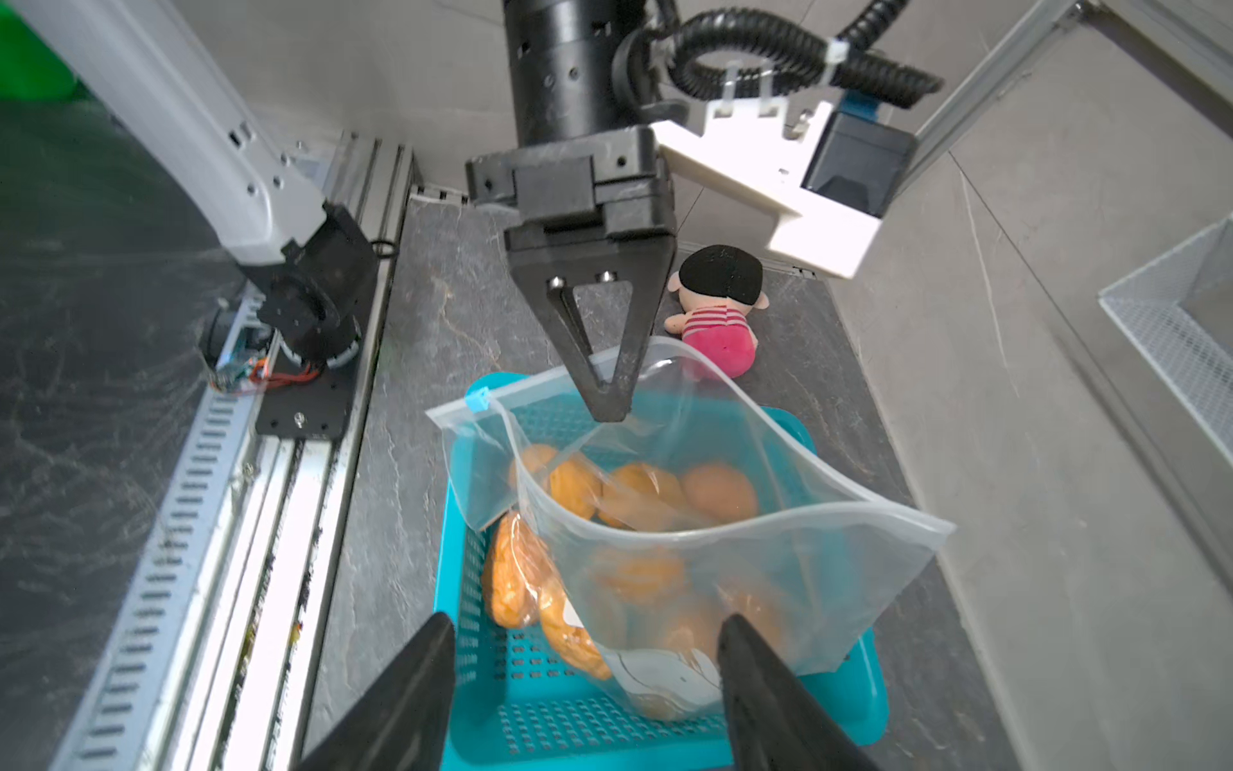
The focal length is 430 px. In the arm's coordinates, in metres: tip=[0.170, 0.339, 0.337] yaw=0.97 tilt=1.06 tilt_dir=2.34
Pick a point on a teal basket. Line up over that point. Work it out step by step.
Teal basket: at (533, 716)
Going straight down, the gripper lands at: (463, 662)
Gap right in the image ≈ 0.052 m
Gap up in the image ≈ -0.032 m
Image right, in the arm's axes = (cos(yaw), sin(yaw)) = (cos(0.97), sin(0.97)) = (0.565, 0.825)
Image up, in the arm's axes = (-sin(yaw), cos(yaw)) = (-0.825, 0.565)
Move = gap right × image right + gap up × image up = 0.052 × (0.565, 0.825) + (-0.032) × (-0.825, 0.565) = (0.056, 0.025) m
Target = tip + move = (0.170, 0.339) + (0.056, 0.025) = (0.226, 0.364) m
Length of the move = √(0.056² + 0.025²) = 0.061 m
Lined up before the move (within 0.02 m)? 0.061 ≥ 0.02, so no
